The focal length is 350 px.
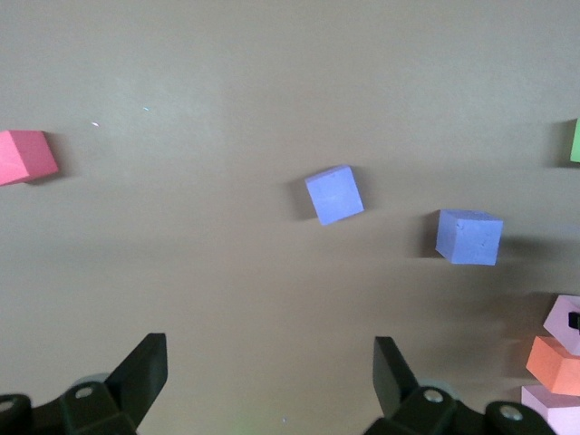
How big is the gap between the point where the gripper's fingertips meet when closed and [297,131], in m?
0.378

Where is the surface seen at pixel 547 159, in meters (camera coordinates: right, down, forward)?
(0.364, -0.088, 0.497)

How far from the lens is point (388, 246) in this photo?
1.734 feet

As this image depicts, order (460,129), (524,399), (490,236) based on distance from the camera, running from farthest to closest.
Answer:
(524,399)
(460,129)
(490,236)

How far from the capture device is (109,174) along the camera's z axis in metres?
0.508

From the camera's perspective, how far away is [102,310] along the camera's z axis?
0.557 meters

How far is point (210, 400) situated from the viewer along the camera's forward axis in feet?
1.944

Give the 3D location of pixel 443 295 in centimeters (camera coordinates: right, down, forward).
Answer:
(23.5, 11.6, 54.6)

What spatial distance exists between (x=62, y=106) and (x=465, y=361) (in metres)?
0.725

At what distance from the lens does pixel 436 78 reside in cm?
47.4

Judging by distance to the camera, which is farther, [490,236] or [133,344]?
[133,344]

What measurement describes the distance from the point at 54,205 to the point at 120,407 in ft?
1.669

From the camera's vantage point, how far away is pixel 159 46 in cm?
46.8

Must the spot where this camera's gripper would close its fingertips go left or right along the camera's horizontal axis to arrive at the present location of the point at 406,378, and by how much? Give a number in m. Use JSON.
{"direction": "right", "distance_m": 0.048}

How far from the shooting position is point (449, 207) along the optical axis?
51.4 cm

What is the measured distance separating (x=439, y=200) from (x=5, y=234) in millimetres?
654

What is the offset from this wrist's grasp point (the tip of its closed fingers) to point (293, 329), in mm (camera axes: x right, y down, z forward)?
(11, 110, 397)

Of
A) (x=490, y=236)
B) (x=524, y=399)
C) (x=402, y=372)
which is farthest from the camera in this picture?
(x=524, y=399)

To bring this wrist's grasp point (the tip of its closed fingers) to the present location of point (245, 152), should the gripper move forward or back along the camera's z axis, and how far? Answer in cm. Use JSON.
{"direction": "forward", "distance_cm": 33.4}

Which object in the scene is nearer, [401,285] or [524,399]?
[401,285]

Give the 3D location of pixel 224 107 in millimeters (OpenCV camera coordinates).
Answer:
(-95, -158, 485)

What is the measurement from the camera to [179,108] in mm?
486

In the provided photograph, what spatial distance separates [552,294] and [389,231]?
28.2 cm

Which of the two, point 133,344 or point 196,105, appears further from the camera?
point 133,344

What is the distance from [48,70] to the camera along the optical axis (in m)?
0.476

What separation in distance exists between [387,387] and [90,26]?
554 mm

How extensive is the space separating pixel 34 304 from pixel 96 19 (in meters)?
0.440
